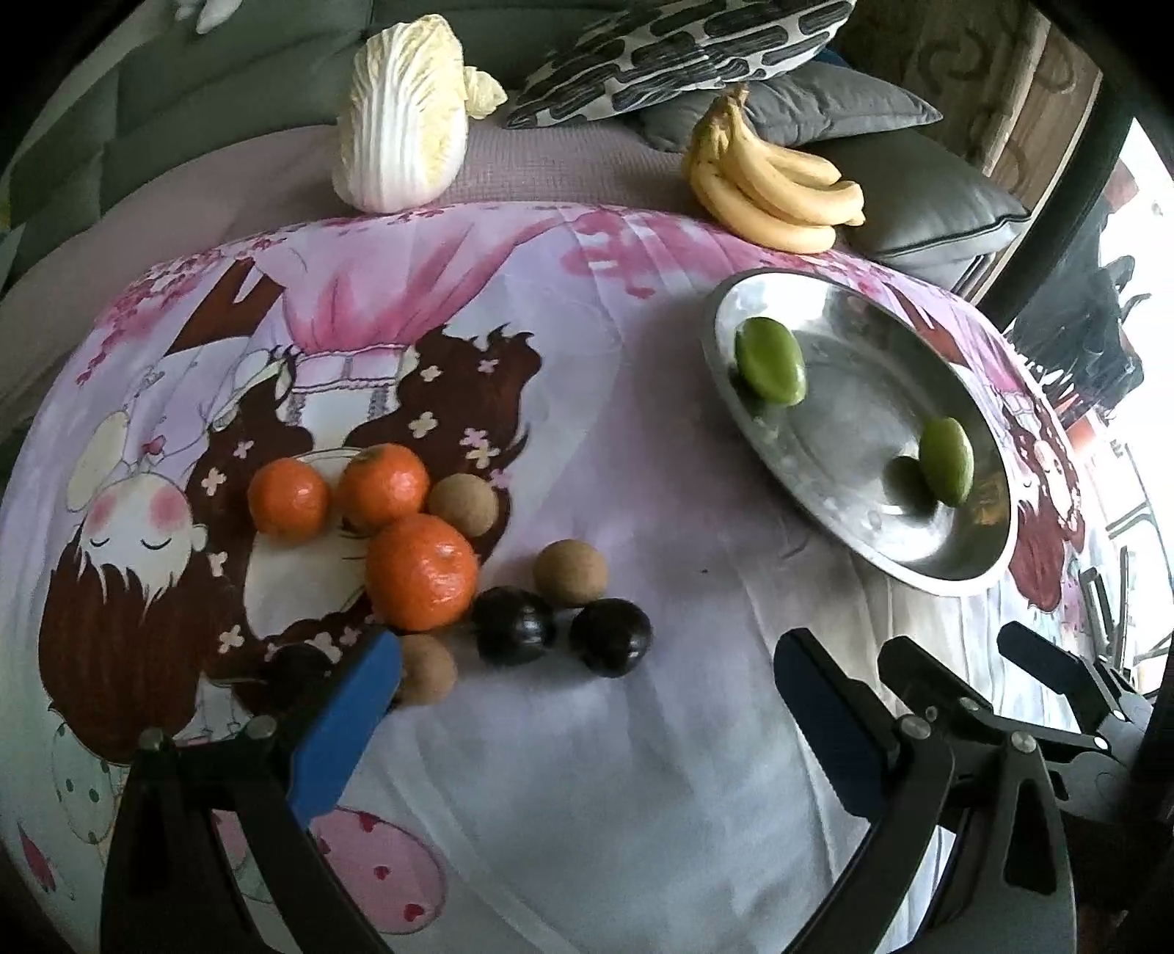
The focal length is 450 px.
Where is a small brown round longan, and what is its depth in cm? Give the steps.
Location: (569, 571)
Edges: (533, 573), (607, 573)
Span in the image = 607 - 533 = 74 px
Actual span: about 2.8 cm
Distance from the camera = focal length * actual span / span in the image = 450 * 2.8 / 74 = 17.0 cm
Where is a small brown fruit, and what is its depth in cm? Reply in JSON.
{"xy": [430, 667], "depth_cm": 13.8}
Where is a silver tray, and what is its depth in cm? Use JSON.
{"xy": [878, 382], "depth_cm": 26.7}
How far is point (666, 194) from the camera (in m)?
0.366
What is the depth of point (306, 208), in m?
0.306
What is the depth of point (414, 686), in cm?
13.5
